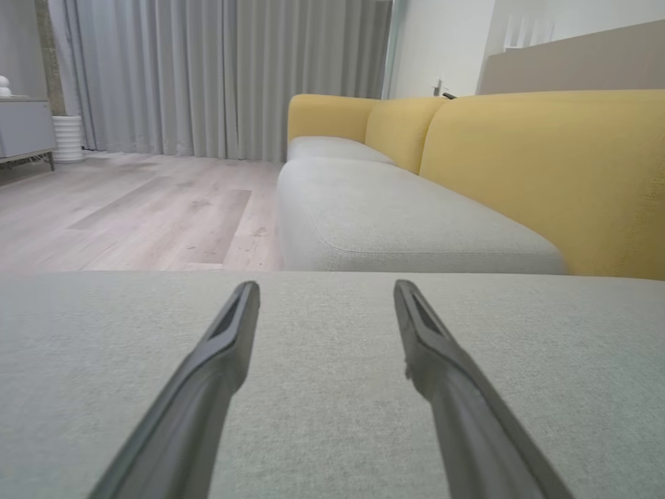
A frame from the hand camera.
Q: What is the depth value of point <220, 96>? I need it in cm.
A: approx. 334.6cm
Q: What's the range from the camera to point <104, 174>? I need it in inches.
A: approx. 95.4in
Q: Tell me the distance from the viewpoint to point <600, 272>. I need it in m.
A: approx. 0.711m
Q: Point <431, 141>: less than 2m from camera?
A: yes
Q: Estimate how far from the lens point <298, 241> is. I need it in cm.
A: approx. 78.4cm
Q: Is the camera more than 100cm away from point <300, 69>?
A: yes
